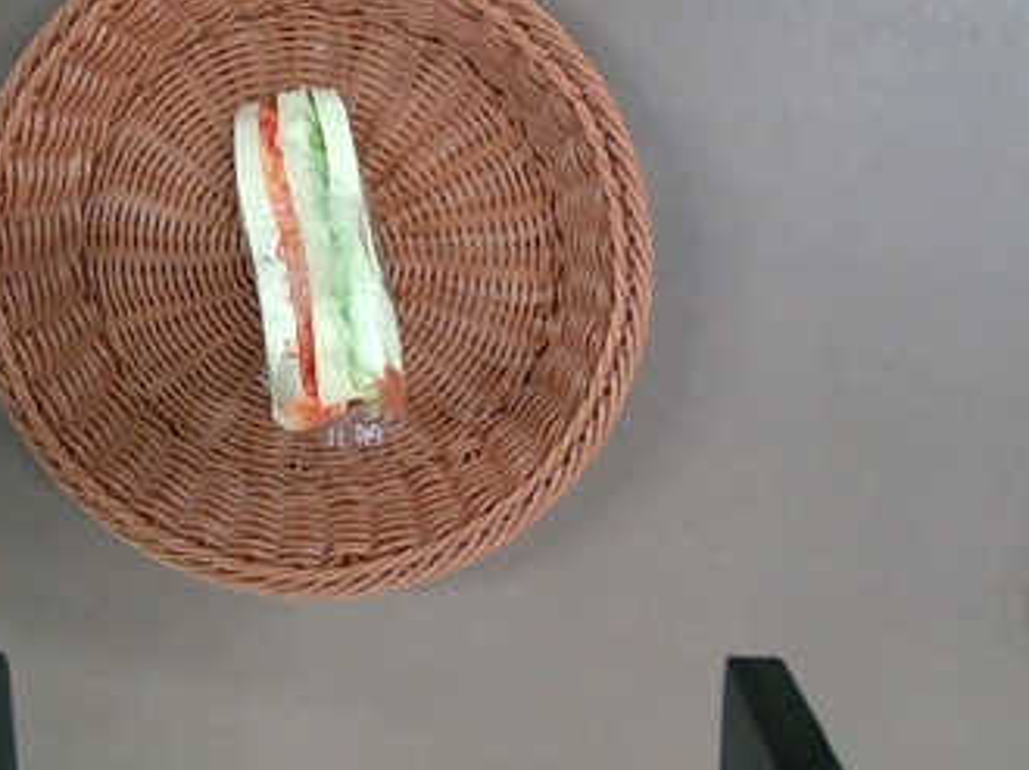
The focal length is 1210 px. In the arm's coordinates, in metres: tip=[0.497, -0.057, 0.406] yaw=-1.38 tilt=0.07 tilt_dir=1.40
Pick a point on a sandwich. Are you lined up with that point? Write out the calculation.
Sandwich: pixel (322, 294)
Going straight down, the gripper lands at: (489, 280)
Error right in the image ≈ -0.063 m
Error up in the image ≈ 0.004 m
Image right, in the arm's axes = (cos(yaw), sin(yaw)) = (cos(-1.38), sin(-1.38)) = (0.190, -0.982)
Image up, in the arm's axes = (-sin(yaw), cos(yaw)) = (0.982, 0.190)
Move = error right * image right + error up * image up = -0.063 * (0.190, -0.982) + 0.004 * (0.982, 0.190) = (-0.008, 0.063) m
New position = tip + move = (0.497, -0.057) + (-0.008, 0.063) = (0.489, 0.006) m
Distance to move = sqrt((-0.008)^2 + 0.063^2) = 0.064 m
Lined up (within 0.02 m)? 0.064 >= 0.02, so no
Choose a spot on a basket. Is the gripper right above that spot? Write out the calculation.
Basket: pixel (107, 263)
Going straight down, the gripper lands at: (489, 280)
Error right in the image ≈ -0.178 m
Error up in the image ≈ 0.008 m
Image right, in the arm's axes = (cos(yaw), sin(yaw)) = (cos(-1.38), sin(-1.38)) = (0.190, -0.982)
Image up, in the arm's axes = (-sin(yaw), cos(yaw)) = (0.982, 0.190)
Move = error right * image right + error up * image up = -0.178 * (0.190, -0.982) + 0.008 * (0.982, 0.190) = (-0.026, 0.176) m
New position = tip + move = (0.497, -0.057) + (-0.026, 0.176) = (0.471, 0.119) m
Distance to move = sqrt((-0.026)^2 + 0.176^2) = 0.178 m
Lined up (within 0.02 m)? 0.178 >= 0.02, so no
